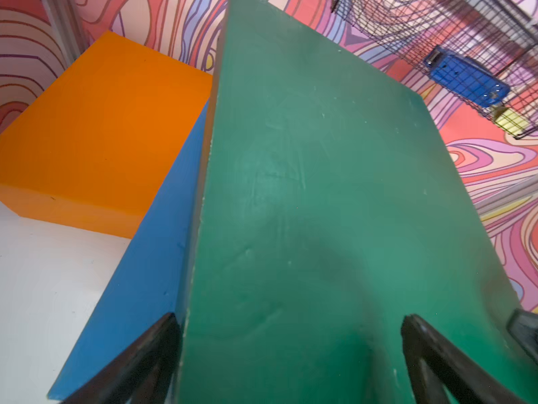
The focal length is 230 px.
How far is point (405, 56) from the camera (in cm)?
45.5
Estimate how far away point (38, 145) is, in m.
0.302
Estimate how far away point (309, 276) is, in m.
0.106
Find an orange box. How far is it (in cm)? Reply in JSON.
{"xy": [75, 167], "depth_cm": 30.8}
